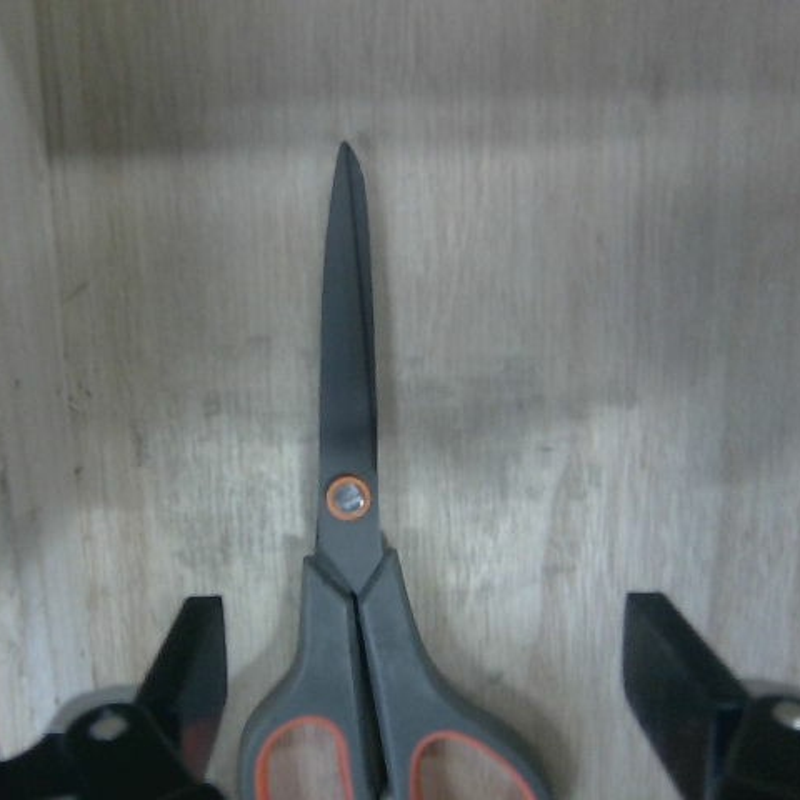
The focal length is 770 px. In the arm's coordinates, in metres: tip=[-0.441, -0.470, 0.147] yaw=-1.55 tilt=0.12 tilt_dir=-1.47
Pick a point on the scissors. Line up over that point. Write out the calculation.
Scissors: at (362, 682)
Where the gripper would land: (402, 637)
Offset right in the picture ≈ -0.009 m
Offset up in the picture ≈ -0.012 m
Picture right, in the arm's axes = (cos(yaw), sin(yaw)) = (cos(-1.55), sin(-1.55)) = (0.021, -1.000)
Picture up, in the arm's axes = (-sin(yaw), cos(yaw)) = (1.000, 0.021)
Move = offset right × picture right + offset up × picture up = -0.009 × (0.021, -1.000) + (-0.012) × (1.000, 0.021) = (-0.012, 0.009) m
New position = tip + move = (-0.441, -0.470) + (-0.012, 0.009) = (-0.453, -0.461) m
Length of the move = √((-0.012)² + 0.009²) = 0.015 m
Lined up before moving (within 0.02 m)? 0.015 < 0.02, so yes
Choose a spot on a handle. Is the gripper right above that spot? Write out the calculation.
Handle: at (325, 692)
Where the gripper would land: (402, 637)
Offset right in the picture ≈ -0.018 m
Offset up in the picture ≈ -0.013 m
Picture right, in the arm's axes = (cos(yaw), sin(yaw)) = (cos(-1.55), sin(-1.55)) = (0.021, -1.000)
Picture up, in the arm's axes = (-sin(yaw), cos(yaw)) = (1.000, 0.021)
Move = offset right × picture right + offset up × picture up = -0.018 × (0.021, -1.000) + (-0.013) × (1.000, 0.021) = (-0.013, 0.018) m
New position = tip + move = (-0.441, -0.470) + (-0.013, 0.018) = (-0.454, -0.452) m
Length of the move = √((-0.013)² + 0.018²) = 0.022 m
Lined up (within 0.02 m)? 0.022 ≥ 0.02, so no
